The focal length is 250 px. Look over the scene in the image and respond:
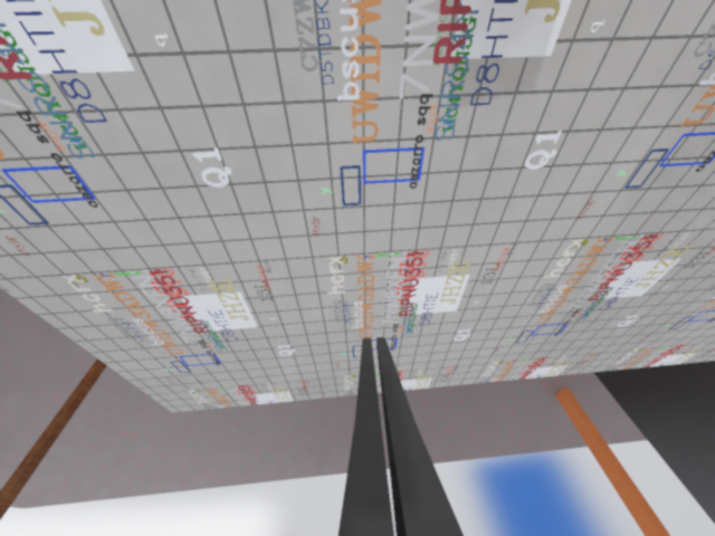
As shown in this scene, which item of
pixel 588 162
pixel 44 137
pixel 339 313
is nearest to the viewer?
pixel 44 137

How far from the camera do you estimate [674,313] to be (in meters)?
0.283

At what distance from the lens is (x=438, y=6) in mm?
106

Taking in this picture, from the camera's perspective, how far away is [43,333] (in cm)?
112.3

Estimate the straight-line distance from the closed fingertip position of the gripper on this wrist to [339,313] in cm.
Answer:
9.3

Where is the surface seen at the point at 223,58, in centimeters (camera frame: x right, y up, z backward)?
(-5.9, 9.2, -11.2)

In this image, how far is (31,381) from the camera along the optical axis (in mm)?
1366

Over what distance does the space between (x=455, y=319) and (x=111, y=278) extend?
291mm

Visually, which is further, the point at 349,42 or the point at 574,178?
the point at 574,178

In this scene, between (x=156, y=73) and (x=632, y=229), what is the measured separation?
0.318 m

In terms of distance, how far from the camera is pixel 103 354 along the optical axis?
0.247m

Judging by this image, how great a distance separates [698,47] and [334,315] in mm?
265

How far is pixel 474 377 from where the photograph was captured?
0.353 m

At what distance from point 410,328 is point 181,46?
0.254m

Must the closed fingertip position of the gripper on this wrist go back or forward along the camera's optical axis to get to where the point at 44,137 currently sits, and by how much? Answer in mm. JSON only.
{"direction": "back", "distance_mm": 20}

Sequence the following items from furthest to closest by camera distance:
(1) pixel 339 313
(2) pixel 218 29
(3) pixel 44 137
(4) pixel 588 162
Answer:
(1) pixel 339 313
(4) pixel 588 162
(3) pixel 44 137
(2) pixel 218 29

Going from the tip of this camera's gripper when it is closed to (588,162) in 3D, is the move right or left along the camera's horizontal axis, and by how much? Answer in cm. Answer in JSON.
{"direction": "right", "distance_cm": 13.3}

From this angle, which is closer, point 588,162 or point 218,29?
point 218,29

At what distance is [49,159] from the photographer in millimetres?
132

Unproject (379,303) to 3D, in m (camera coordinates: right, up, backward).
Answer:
(0.020, -0.032, -0.230)

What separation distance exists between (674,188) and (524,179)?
11.3 cm

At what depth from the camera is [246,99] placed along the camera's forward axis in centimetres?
12.2

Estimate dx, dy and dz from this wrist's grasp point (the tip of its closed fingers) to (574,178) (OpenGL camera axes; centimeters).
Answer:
(13.1, 9.9, -1.9)

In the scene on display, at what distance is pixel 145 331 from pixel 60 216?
11.7 centimetres

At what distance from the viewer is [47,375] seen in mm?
1344

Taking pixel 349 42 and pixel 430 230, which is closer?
pixel 349 42

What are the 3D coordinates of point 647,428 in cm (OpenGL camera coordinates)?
(94.1, -52.0, -82.7)
